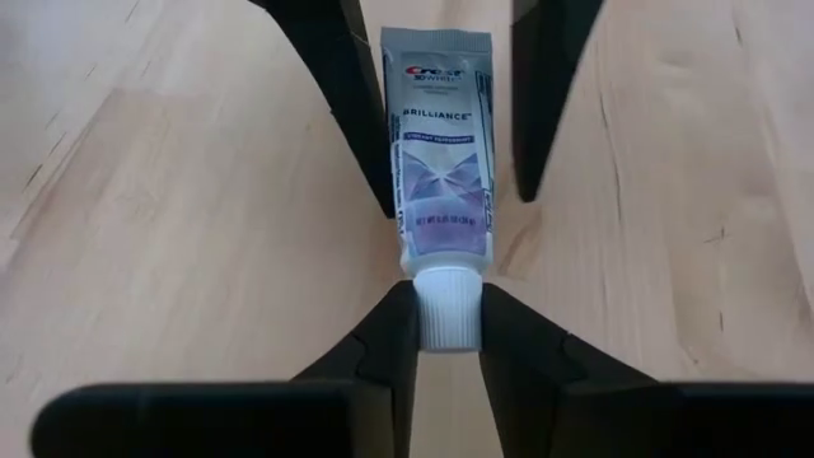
Q: What's the Crest toothpaste tube's width?
A: around 2.5 cm
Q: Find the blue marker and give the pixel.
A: not in this picture
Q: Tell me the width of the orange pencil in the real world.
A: not found
